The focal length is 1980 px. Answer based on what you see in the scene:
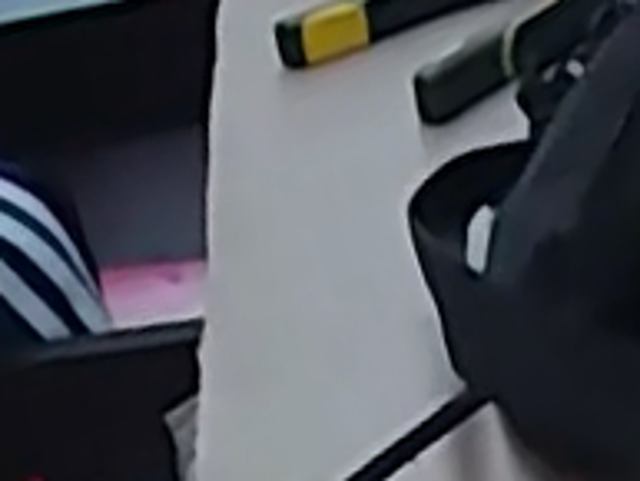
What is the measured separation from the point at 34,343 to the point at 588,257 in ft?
1.53

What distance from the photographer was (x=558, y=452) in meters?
0.47

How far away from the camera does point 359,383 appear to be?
552 millimetres

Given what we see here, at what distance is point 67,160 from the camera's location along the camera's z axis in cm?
100.6

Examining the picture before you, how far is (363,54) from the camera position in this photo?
715mm

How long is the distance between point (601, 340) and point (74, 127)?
56.0 cm

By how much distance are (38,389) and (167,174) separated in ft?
0.57

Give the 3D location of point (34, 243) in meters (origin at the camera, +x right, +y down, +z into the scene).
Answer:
(-0.127, 0.001, 0.894)

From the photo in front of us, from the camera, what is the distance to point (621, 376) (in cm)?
46.2

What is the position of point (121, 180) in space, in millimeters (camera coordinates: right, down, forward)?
(-102, -31, 1026)

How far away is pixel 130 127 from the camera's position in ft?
3.24

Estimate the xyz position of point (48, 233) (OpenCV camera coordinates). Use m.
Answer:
(-0.121, -0.003, 0.895)

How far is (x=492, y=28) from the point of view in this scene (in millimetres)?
707

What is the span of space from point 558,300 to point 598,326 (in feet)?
0.04

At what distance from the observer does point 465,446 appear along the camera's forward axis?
47.4 centimetres

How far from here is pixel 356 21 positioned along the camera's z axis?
714 mm
